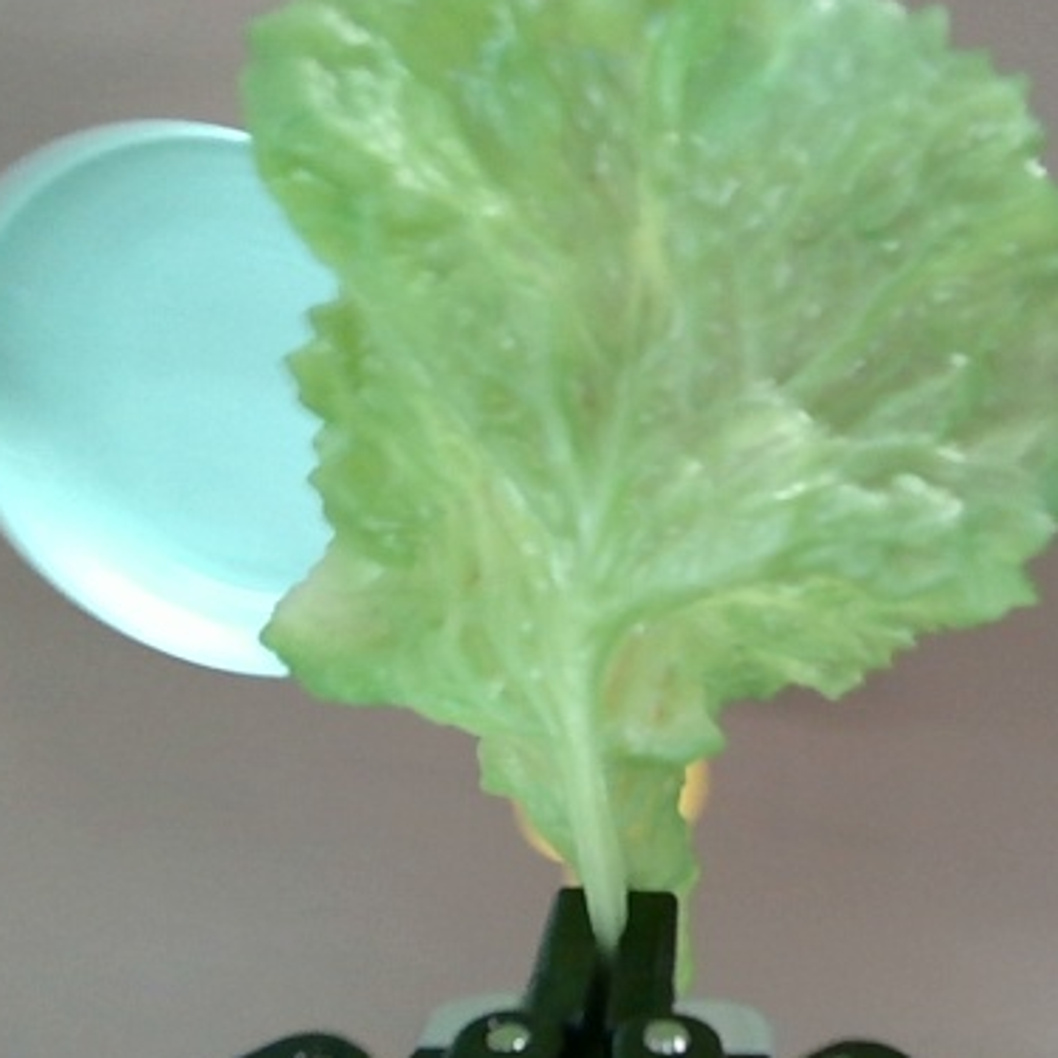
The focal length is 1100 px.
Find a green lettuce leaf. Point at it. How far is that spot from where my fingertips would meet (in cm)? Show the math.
Where the fingertips would meet: at (621, 958), depth ≈ 16.4 cm
Green lettuce leaf: at (720, 359), depth ≈ 15.4 cm
Ahead = object depth − fingertip depth = 15.4 − 16.4 = -1.0 cm
Right of the fingertips ≈ 1.5 cm
Down from the fingertips ≈ -8.8 cm
Straight-line distance = √(ahead² + right² + down²) = √((-1.0)² + 1.5² + (-8.8)²) = 9.0 cm
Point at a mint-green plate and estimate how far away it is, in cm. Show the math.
Pixel: (125, 294)
Edge pixels: (124, 633), (136, 122)
Span in the image = √((136 − 124)² + (633 − 122)²) = 511 px
Real span ≈ 18.5 cm
Distance = focal length × real span / span in the image = 1100 × 18.5 / 511 = 39.8 cm
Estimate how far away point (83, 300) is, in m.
0.38
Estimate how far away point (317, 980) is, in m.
0.53
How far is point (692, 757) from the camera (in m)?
0.18
